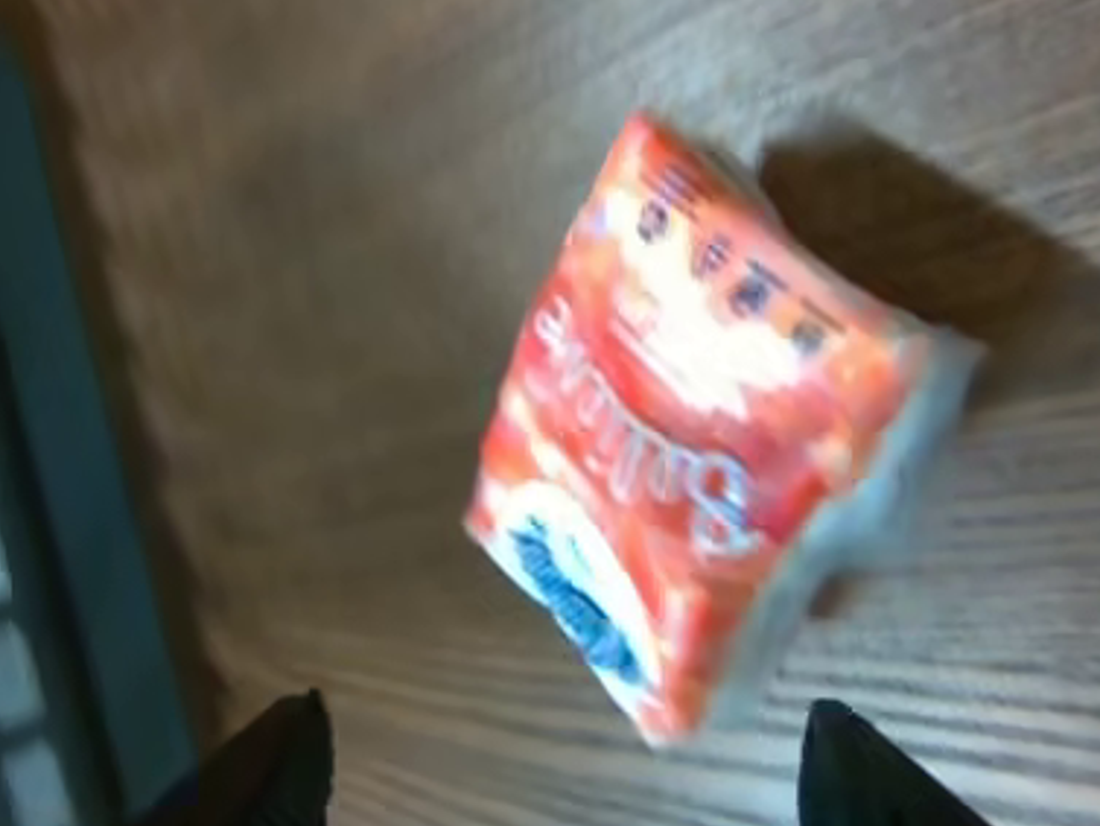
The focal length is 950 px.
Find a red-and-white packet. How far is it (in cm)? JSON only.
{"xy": [730, 398], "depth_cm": 10.8}
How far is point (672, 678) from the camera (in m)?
0.125
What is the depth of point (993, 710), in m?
0.135
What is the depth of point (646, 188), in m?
0.119
